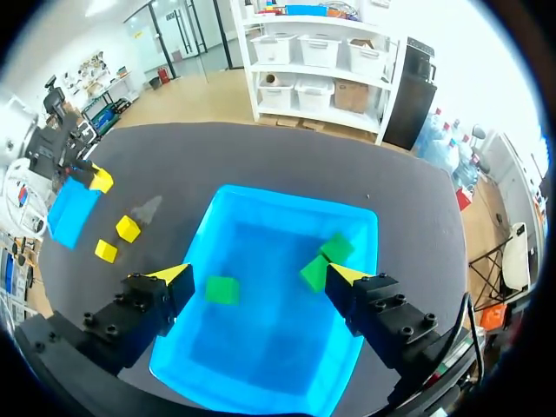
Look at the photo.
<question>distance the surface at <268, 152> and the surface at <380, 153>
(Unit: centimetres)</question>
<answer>21.2</answer>
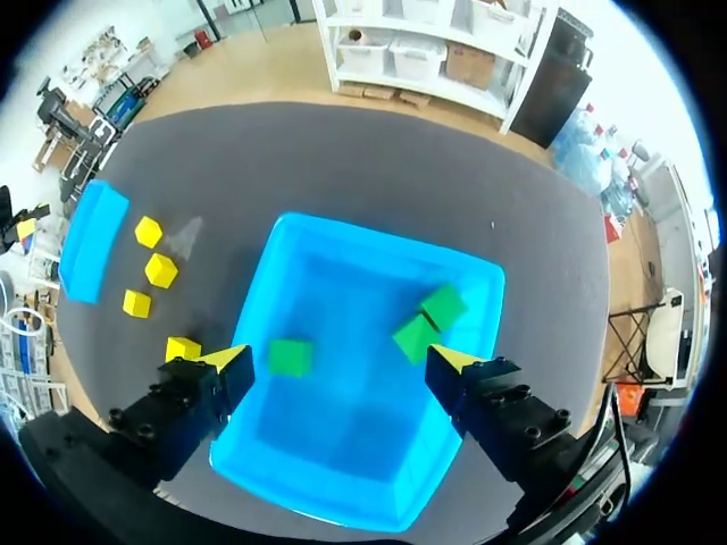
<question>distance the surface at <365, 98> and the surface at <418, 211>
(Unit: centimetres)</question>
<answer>141.7</answer>
